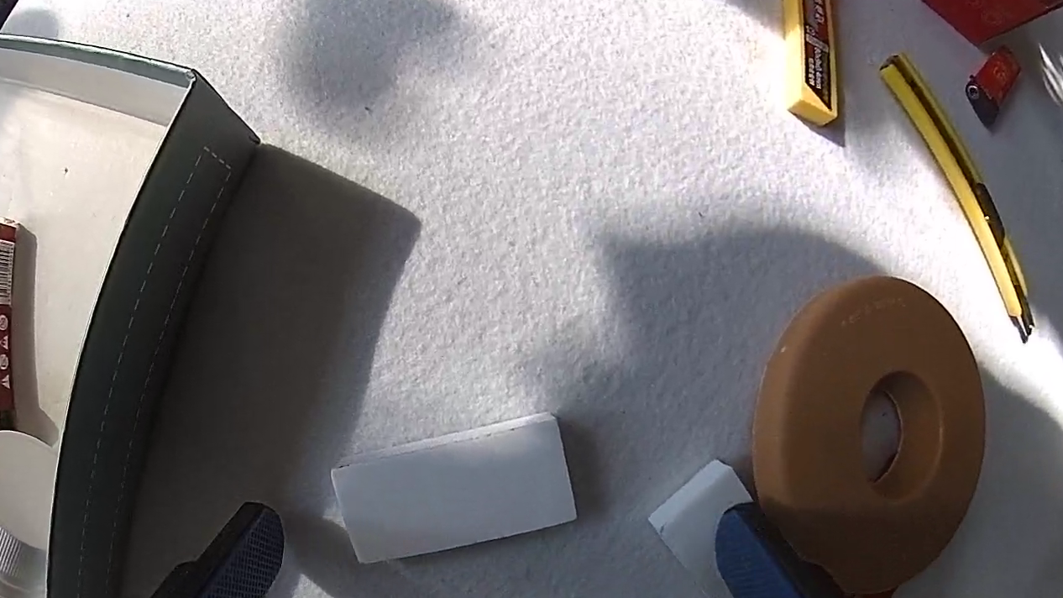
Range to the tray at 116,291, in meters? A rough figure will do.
Roughly 0.08 meters.
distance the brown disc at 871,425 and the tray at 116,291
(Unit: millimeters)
Around 189 millimeters, point to point.
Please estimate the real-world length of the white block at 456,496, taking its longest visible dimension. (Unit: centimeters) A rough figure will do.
Estimated 5 centimeters.
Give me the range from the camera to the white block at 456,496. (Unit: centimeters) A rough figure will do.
It's about 10 centimeters away.
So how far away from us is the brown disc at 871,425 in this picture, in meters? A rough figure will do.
The camera is 0.12 meters from the brown disc at 871,425.
